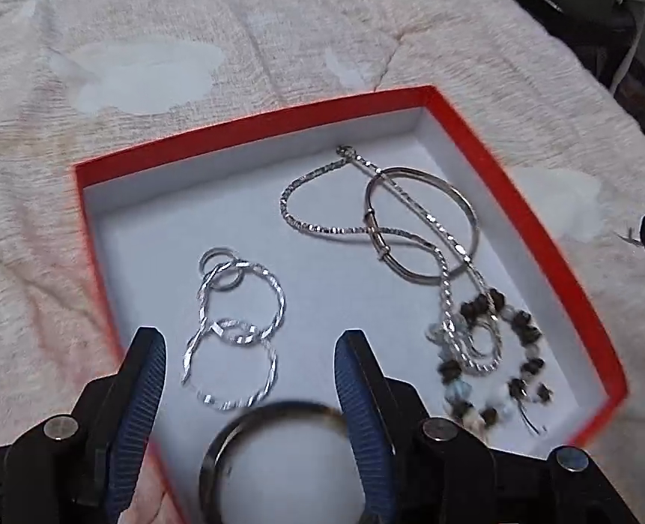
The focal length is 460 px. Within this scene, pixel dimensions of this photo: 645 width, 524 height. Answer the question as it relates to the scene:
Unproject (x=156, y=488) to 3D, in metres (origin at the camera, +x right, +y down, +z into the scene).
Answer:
(-0.062, 0.092, 0.160)

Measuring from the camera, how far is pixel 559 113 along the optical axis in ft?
1.04

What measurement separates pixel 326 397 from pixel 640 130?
0.38 metres

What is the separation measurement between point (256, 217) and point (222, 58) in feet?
0.41

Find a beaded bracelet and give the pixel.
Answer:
(488, 363)

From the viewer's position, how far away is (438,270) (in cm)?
23.8

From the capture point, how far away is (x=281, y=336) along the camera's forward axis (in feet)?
0.67

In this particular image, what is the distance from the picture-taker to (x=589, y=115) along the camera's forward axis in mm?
331

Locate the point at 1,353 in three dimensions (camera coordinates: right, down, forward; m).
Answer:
(-0.134, 0.043, 0.160)

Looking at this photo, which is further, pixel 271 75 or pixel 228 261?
pixel 271 75

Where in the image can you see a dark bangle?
(288, 484)

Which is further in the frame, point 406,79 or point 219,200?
point 406,79

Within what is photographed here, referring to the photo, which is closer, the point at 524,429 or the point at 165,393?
the point at 165,393

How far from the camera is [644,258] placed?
0.885 feet

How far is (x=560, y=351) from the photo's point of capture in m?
0.23

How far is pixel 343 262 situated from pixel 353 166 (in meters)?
0.06

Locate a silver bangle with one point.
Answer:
(426, 230)

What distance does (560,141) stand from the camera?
298mm

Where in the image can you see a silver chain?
(315,199)

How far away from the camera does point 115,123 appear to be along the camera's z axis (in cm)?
23.0

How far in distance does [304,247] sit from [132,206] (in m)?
0.09
